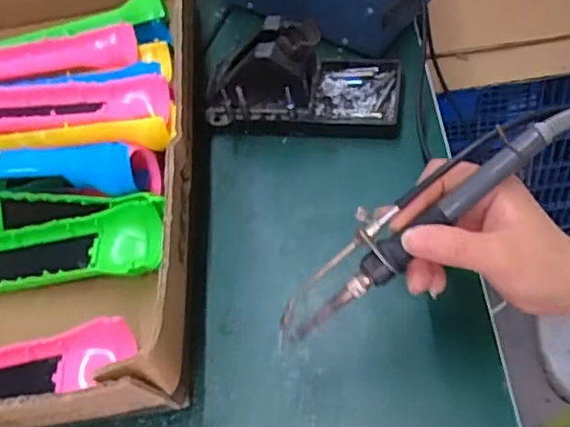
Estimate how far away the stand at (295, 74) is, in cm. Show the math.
Edge pixels: (209, 78), (402, 89)
Real size ≈ 15.3 cm
Size in the image = √((402 − 209)² + (89 − 78)²) = 193 px
Focal length ≈ 630 px
Distance = focal length × real size / size in the image = 630 × 15.3 / 193 = 49.9 cm
